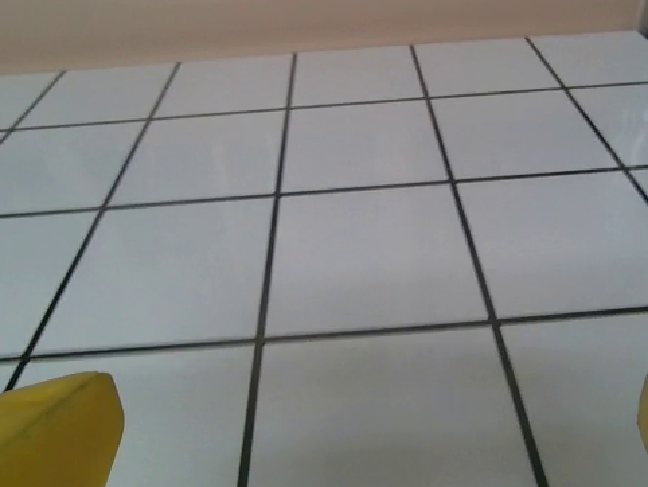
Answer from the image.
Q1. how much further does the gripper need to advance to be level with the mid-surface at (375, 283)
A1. I'd say 136 mm.

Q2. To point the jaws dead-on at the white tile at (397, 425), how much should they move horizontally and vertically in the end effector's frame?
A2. Move the gripper 8 mm right and 86 mm down.

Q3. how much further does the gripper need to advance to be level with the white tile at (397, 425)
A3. I'd say 68 mm.

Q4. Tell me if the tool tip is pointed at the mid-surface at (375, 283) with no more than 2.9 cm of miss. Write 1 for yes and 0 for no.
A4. 0

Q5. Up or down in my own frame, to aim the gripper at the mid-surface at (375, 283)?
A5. Move down.

